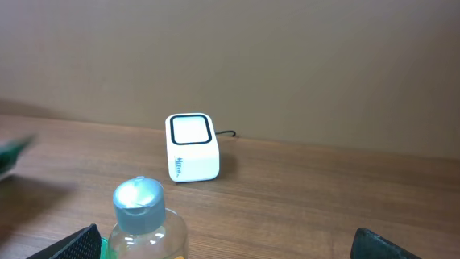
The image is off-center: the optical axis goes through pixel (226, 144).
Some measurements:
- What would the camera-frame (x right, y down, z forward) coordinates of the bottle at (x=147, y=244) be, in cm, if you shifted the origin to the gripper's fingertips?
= (-5.1, 3.0, 7.4)
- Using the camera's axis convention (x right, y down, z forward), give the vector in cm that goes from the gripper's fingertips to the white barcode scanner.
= (-6.0, -3.4, 36.9)
